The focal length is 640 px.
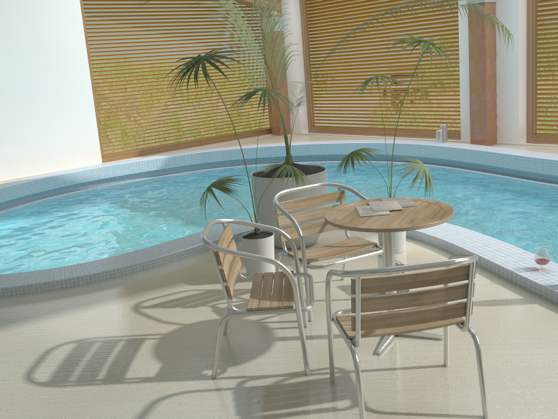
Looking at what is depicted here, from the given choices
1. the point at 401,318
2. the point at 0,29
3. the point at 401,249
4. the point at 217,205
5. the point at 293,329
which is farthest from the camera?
the point at 0,29

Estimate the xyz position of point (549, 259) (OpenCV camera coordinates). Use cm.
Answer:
(178, 33, 421)

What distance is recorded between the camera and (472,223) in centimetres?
675

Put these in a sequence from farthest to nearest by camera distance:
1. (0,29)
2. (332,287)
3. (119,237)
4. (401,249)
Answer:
(0,29) → (119,237) → (401,249) → (332,287)

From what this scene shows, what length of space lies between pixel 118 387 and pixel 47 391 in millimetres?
376

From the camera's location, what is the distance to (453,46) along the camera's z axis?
11.0 metres

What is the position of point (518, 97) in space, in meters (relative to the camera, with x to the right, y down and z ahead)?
(3.68, -1.73, 9.77)

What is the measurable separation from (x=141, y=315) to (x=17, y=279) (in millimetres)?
1336

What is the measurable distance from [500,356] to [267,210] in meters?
2.48

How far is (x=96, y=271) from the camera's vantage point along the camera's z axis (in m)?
5.01

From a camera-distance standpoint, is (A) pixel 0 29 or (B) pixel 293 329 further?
(A) pixel 0 29

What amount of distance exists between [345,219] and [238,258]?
27.5 inches

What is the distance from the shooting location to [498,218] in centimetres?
685

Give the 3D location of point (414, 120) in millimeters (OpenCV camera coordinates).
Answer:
(3841, -2534, 18064)

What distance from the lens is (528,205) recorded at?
726 centimetres

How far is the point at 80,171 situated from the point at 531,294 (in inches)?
320

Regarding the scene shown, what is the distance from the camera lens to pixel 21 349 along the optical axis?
3862 mm

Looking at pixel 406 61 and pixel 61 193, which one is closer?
pixel 61 193

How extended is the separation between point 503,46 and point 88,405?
8681 mm

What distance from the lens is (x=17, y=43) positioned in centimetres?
1030

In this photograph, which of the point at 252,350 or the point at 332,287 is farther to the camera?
the point at 332,287

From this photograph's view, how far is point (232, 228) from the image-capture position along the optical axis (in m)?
5.99

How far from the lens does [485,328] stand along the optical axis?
363 cm
